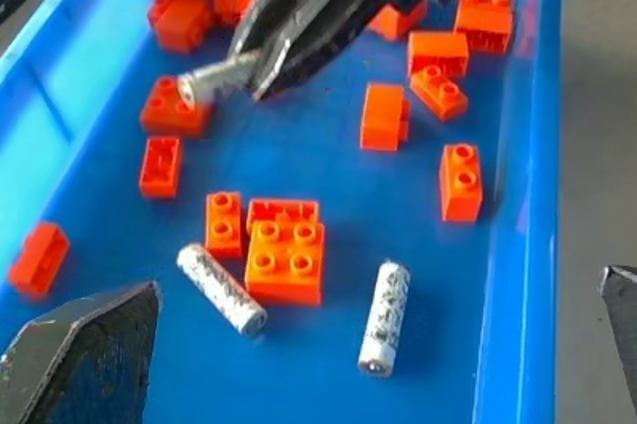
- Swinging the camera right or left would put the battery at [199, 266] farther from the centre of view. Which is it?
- Right
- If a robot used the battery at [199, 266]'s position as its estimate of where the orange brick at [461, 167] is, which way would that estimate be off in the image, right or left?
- Left
